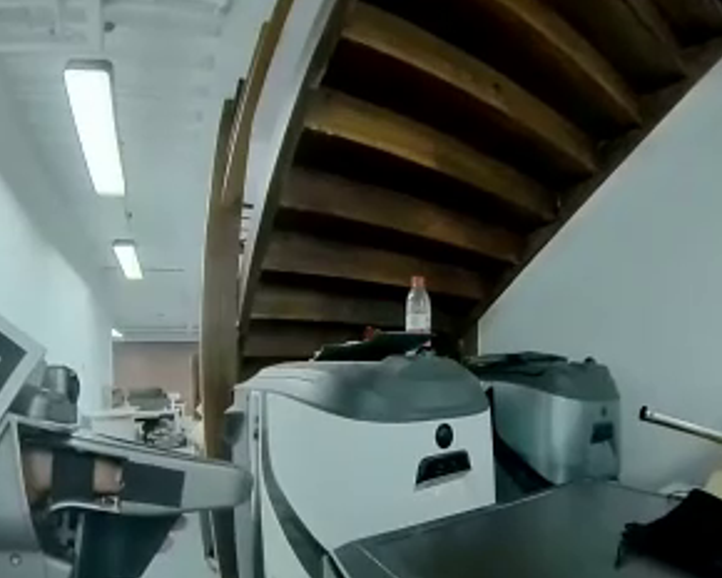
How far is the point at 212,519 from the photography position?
4.701 ft

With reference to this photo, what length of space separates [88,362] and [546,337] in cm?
457.4

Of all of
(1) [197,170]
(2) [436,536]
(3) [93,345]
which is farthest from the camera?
(3) [93,345]

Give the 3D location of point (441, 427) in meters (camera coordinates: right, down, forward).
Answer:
(0.160, 0.272, 0.708)

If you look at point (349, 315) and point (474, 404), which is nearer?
point (474, 404)

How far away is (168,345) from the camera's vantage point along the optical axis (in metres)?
4.518

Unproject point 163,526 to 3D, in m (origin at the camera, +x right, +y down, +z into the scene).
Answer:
(-0.119, 0.124, 0.178)

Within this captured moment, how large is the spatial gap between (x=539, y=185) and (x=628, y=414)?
1064mm

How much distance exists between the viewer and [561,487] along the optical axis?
1.692 ft

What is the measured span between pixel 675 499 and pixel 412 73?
1271mm

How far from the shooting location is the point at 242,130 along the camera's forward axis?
156.2 centimetres

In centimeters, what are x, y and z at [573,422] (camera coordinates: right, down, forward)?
(65.3, 37.8, 98.6)

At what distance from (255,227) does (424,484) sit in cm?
107.9

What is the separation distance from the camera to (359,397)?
2.216 ft

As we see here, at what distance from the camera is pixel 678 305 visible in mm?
1145

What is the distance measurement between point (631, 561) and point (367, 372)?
55.0 cm

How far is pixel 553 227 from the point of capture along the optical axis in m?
1.671

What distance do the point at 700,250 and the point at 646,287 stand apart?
0.842 ft

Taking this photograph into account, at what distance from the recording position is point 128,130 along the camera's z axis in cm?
247.4

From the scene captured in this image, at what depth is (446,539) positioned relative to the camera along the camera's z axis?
0.355 meters

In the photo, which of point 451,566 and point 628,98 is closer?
point 451,566

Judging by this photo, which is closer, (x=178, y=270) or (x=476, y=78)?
(x=476, y=78)

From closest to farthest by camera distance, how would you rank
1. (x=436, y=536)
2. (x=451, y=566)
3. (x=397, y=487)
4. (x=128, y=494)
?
(x=128, y=494)
(x=451, y=566)
(x=436, y=536)
(x=397, y=487)
